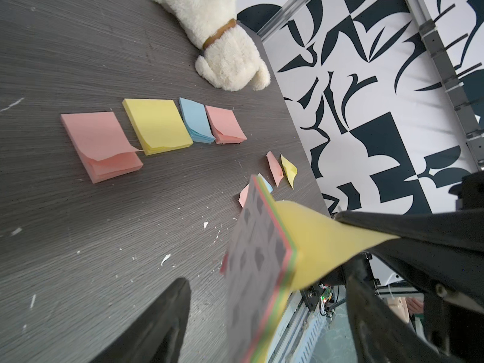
Question: Quick check: fingertips to the white plush toy seen at (230, 64), along the approach axis, how far?
Answer: 38.6 centimeters.

Question: In the wrist camera image, what side-to-side and up-down translation aligns the tool tip with the white plush toy seen at (230, 64)?
Answer: Left 6.3 centimeters, then up 8.8 centimeters.

